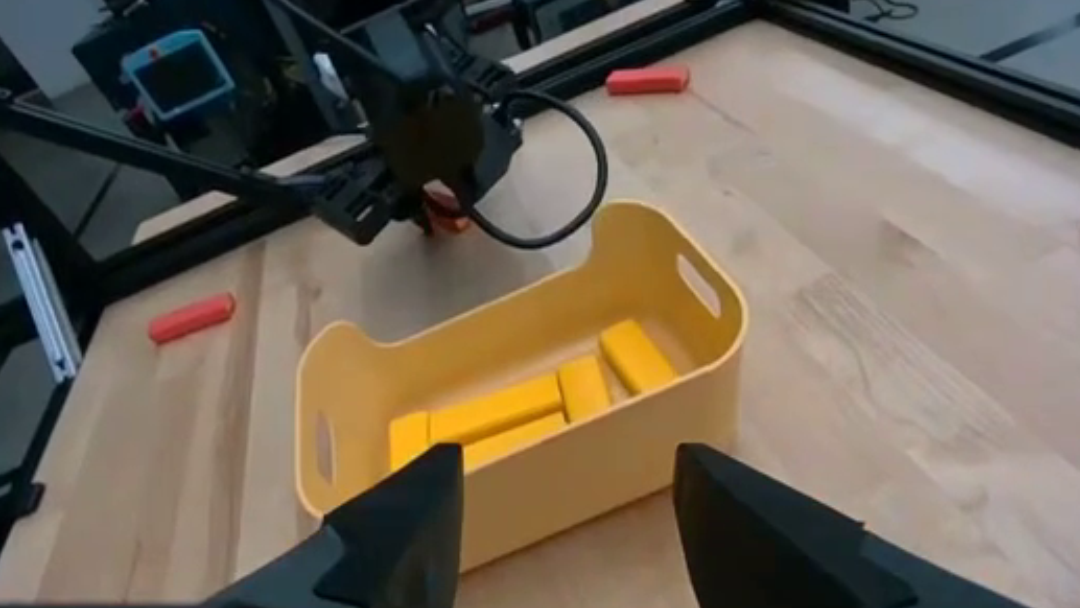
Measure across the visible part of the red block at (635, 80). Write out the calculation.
Actual size ≈ 7.9 cm
Endpoints: (606, 82), (690, 78)
Size in the image = √((690 − 606)² + (82 − 78)²) = 84 px
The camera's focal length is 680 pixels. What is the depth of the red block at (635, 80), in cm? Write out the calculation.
Depth = focal length × actual size / size in the image = 680 × 7.9 / 84 = 64.0 cm
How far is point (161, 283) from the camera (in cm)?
67.4
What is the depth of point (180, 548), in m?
0.393
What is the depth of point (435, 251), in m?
0.539
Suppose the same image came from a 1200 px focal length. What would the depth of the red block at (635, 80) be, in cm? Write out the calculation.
Depth = focal length × actual size / size in the image = 1200 × 7.9 / 84 = 112.9 cm
